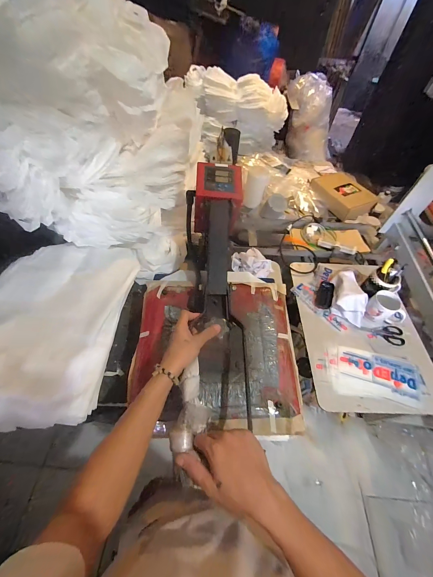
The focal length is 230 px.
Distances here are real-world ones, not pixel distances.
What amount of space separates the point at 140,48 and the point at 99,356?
0.76 meters

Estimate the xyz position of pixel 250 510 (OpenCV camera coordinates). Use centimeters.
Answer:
(4.5, 29.6, 31.1)

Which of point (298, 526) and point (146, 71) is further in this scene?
point (146, 71)

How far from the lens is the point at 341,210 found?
1070 millimetres

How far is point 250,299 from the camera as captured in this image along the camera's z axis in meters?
0.64

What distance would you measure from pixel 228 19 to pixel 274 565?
240.0 centimetres

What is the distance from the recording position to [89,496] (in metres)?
0.31

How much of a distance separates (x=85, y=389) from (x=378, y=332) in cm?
89.5

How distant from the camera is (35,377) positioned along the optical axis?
49.6 cm

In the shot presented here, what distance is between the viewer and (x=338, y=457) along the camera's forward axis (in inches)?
46.47

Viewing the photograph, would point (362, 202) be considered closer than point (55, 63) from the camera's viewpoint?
No

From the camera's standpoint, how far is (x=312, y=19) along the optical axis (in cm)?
168.5

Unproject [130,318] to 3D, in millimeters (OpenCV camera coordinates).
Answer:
(-280, 99, 759)

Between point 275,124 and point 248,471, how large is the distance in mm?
2068

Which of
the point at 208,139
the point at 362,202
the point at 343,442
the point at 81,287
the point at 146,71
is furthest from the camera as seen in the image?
the point at 208,139

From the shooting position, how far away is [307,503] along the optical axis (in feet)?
3.60

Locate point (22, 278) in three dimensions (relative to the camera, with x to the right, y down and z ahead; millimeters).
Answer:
(-571, -30, 686)

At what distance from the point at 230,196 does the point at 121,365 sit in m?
0.57

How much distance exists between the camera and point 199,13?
4.736 ft

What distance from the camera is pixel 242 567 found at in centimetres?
27.9

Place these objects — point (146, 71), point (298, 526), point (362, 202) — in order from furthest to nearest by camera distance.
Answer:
point (362, 202) > point (146, 71) > point (298, 526)

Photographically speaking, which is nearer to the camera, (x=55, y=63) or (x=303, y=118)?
(x=55, y=63)

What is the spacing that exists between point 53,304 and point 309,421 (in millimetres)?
1299
